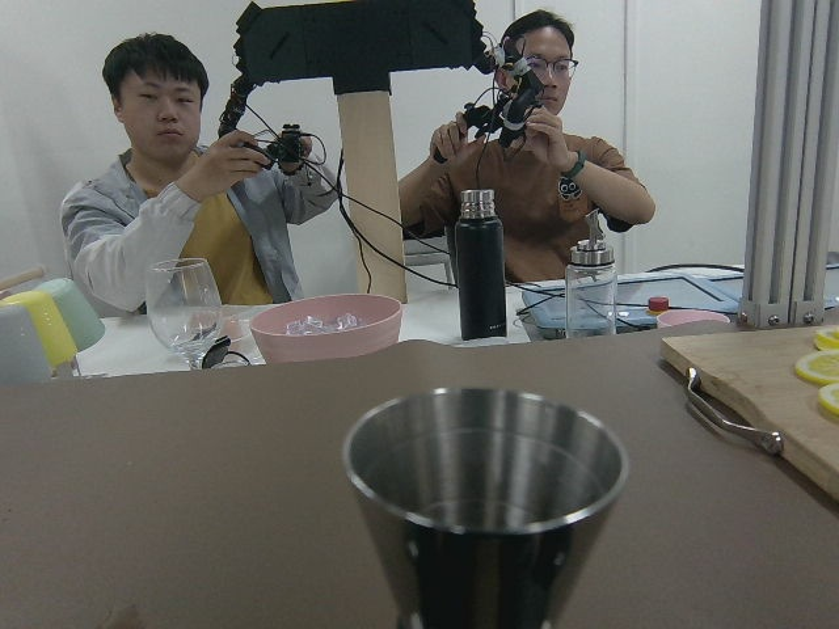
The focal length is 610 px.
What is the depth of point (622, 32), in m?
2.319
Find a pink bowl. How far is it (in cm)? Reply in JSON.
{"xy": [333, 307], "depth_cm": 86.7}
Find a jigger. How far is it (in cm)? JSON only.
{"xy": [488, 488], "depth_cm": 21.5}
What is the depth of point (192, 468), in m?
0.398
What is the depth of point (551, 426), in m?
0.206
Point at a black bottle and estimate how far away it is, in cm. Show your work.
Position in the image: (479, 232)
Edges: (456, 265), (502, 263)
Span in the image = √((502 - 456)² + (265 - 263)²) = 46 px
Physical span ≈ 6.7 cm
Depth = focal length × physical span / span in the image = 610 × 6.7 / 46 = 88.8 cm
